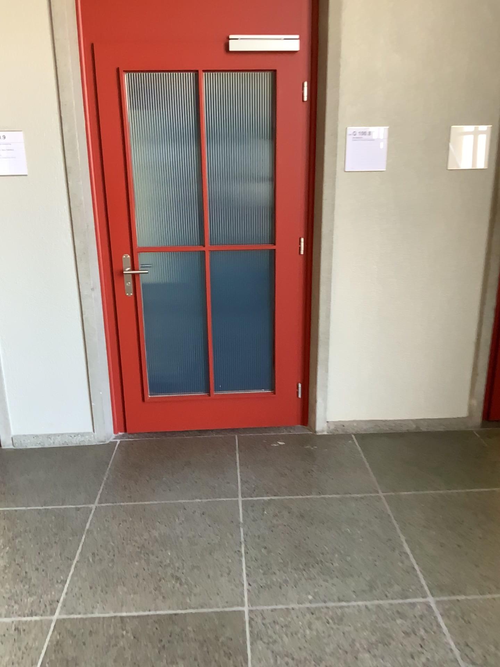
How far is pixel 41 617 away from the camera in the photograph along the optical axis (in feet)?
6.49

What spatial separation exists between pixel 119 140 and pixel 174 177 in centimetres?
33

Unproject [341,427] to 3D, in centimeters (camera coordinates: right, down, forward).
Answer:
(55, 60, 331)

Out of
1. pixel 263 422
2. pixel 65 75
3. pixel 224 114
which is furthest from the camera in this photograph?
pixel 263 422

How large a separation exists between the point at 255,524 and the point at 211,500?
280 millimetres

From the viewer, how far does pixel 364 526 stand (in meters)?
2.45

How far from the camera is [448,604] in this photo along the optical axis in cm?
202

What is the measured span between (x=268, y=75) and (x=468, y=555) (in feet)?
7.88

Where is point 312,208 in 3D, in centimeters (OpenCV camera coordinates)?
(34, -63, 297)

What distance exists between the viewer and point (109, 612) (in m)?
2.00

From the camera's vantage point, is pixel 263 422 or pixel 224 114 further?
pixel 263 422

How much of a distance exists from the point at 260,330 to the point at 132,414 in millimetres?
900

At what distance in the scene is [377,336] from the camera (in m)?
3.17

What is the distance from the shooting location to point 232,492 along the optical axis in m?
2.71

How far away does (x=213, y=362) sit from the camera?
128 inches

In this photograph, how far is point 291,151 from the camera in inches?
115

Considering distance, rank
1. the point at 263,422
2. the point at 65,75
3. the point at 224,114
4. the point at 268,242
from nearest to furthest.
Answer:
1. the point at 65,75
2. the point at 224,114
3. the point at 268,242
4. the point at 263,422

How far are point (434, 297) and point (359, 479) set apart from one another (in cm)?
110

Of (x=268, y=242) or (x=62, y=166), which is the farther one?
(x=268, y=242)

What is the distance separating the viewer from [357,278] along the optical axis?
3061 mm

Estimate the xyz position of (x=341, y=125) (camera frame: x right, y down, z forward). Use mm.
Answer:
(469, -1023, 2818)

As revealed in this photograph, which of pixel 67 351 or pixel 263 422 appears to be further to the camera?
pixel 263 422

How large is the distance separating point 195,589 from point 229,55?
2427 millimetres
